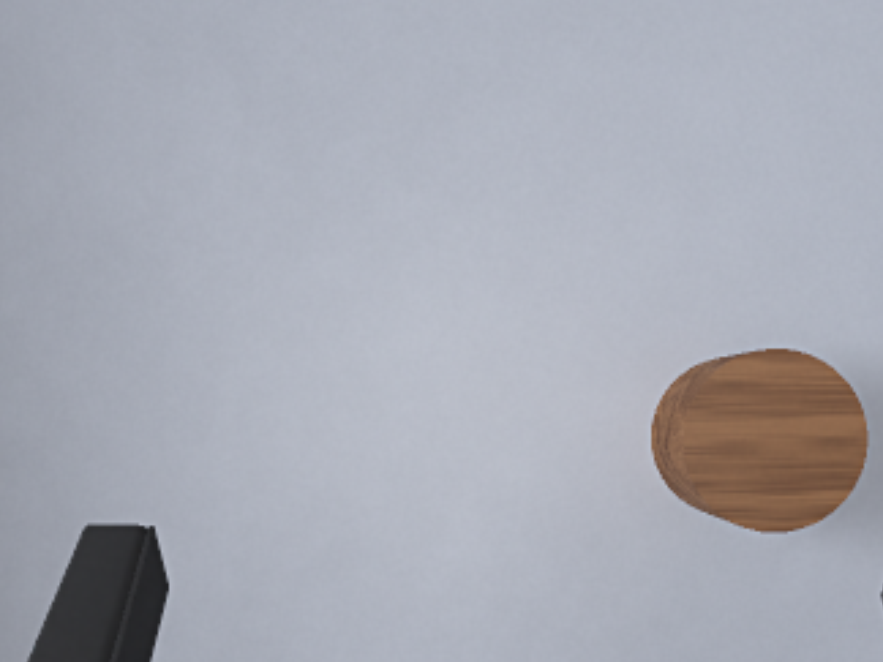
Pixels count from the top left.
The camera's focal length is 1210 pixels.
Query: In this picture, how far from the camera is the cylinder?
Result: Around 15.0 centimeters.
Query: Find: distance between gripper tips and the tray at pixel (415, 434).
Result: Around 4.2 centimeters.
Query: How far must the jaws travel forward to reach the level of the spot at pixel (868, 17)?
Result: Around 7.7 centimeters.
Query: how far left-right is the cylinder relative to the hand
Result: Right 3.0 centimeters.
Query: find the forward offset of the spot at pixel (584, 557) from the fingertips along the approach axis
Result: Around 2.7 centimeters.
